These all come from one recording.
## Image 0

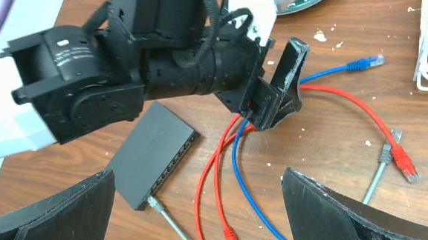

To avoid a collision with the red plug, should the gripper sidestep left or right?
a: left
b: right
a: left
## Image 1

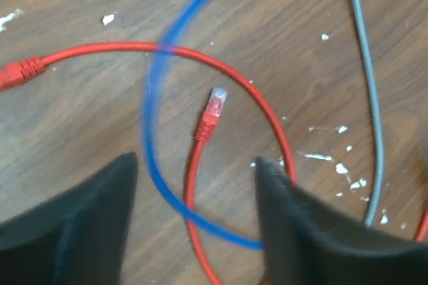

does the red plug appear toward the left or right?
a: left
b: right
a: left
